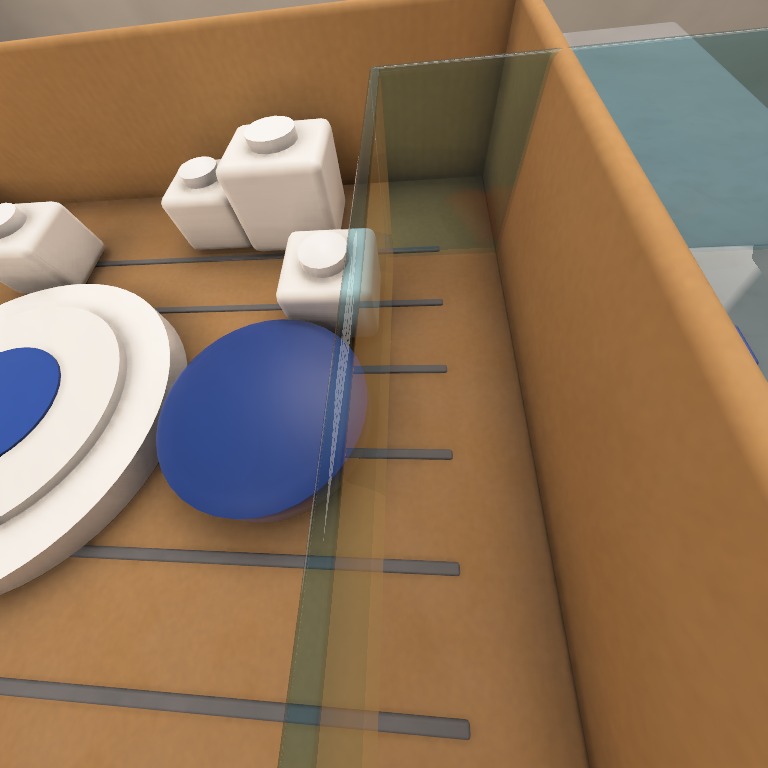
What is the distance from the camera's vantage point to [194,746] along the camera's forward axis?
0.17 m

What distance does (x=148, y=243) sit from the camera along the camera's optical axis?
0.39m

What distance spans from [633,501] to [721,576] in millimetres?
38

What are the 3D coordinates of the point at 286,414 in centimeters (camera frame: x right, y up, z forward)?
(-6.7, -2.1, 21.6)

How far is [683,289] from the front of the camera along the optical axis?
0.11m

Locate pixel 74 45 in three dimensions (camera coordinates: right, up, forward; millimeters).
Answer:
(-299, 328, 302)

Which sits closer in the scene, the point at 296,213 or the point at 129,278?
the point at 296,213

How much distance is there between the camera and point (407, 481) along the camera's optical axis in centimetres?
23.1

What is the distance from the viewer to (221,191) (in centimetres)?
31.6

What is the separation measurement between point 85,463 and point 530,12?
47.5cm

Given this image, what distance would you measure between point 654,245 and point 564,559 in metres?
0.17

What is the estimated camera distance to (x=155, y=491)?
244 millimetres

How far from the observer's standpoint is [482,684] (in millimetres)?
177

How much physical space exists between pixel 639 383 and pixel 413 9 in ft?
1.21

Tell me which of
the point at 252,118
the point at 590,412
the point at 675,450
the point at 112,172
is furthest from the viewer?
the point at 112,172

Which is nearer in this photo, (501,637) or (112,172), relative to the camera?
(501,637)

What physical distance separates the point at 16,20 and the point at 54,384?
156.2 centimetres

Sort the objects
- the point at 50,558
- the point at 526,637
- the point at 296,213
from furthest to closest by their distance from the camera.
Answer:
1. the point at 296,213
2. the point at 50,558
3. the point at 526,637

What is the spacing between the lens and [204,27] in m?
0.29

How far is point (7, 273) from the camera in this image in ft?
1.07

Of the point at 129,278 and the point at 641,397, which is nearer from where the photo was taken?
the point at 641,397

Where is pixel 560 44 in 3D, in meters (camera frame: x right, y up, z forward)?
(0.113, 0.217, 0.200)

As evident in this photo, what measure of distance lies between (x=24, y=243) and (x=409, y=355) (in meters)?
0.39
